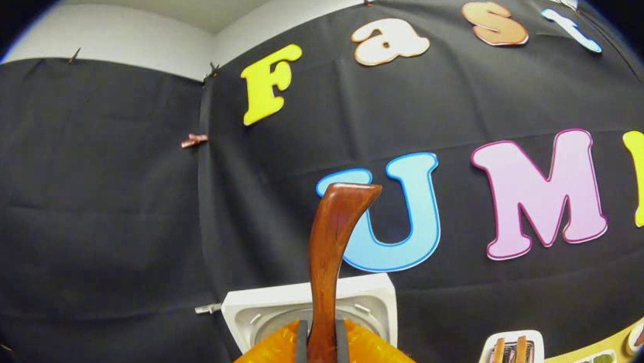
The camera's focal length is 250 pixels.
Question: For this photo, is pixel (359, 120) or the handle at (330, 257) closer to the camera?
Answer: the handle at (330, 257)

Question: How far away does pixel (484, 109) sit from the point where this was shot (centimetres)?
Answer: about 50.9 centimetres

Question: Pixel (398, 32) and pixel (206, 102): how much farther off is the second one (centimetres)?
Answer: about 40.3 centimetres

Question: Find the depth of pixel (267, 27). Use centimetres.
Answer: about 105.3 centimetres

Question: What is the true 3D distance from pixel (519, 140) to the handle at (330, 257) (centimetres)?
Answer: about 60.6 centimetres

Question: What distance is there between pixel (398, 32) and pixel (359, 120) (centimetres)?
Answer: about 41.1 centimetres

